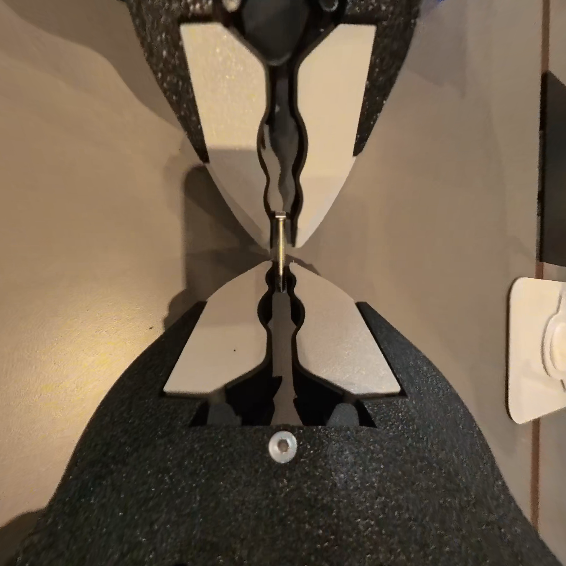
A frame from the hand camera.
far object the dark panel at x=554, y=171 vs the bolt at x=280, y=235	The dark panel.
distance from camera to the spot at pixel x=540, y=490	30 cm.
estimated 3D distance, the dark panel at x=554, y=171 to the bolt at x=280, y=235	44 cm.
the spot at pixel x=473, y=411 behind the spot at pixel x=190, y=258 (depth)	11 cm.
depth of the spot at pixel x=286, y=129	16 cm.
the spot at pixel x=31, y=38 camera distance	11 cm.
